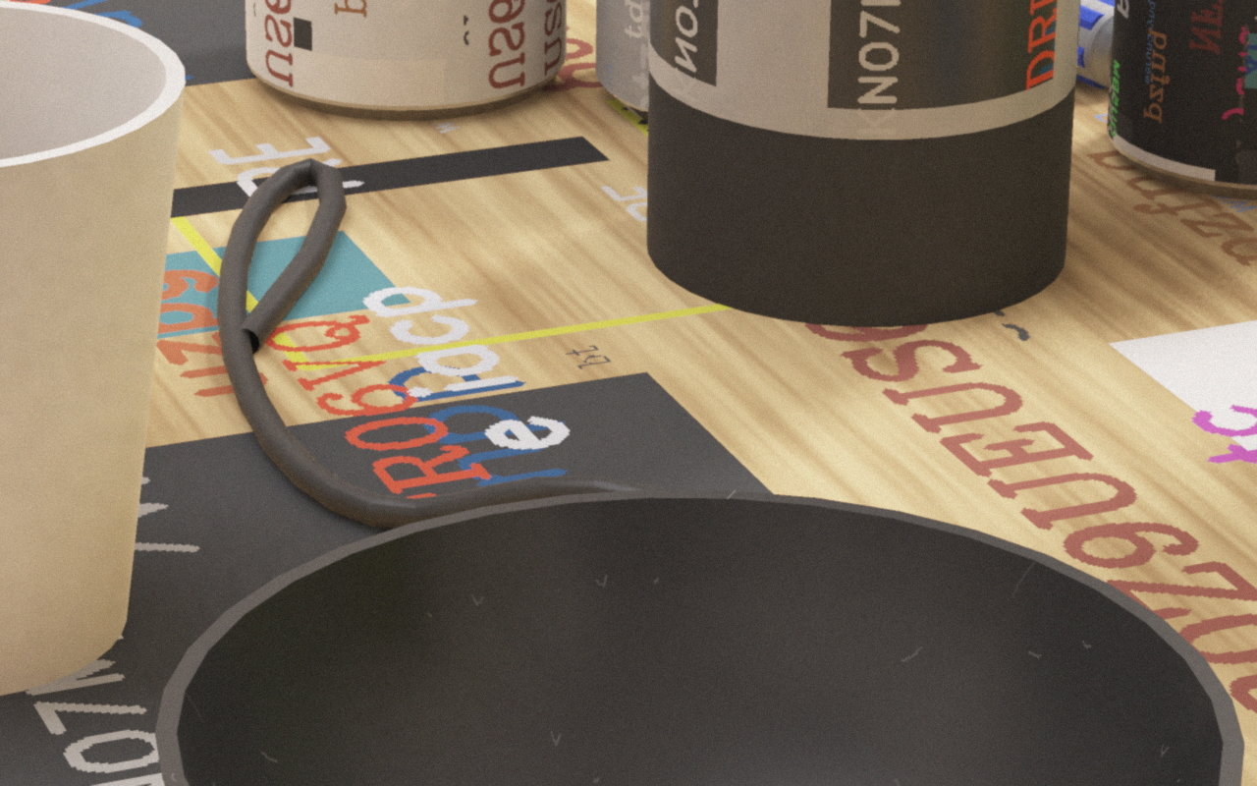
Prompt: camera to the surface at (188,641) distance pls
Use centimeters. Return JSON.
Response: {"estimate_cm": 73.4}

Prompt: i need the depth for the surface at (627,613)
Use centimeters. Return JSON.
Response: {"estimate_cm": 66.8}

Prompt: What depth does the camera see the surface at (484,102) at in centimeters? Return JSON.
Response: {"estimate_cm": 97.2}

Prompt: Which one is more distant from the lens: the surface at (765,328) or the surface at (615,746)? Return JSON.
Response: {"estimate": "surface at (765,328)"}

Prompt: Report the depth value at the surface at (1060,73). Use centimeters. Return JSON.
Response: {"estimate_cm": 86.7}

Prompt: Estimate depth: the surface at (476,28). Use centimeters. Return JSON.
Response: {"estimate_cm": 96.4}

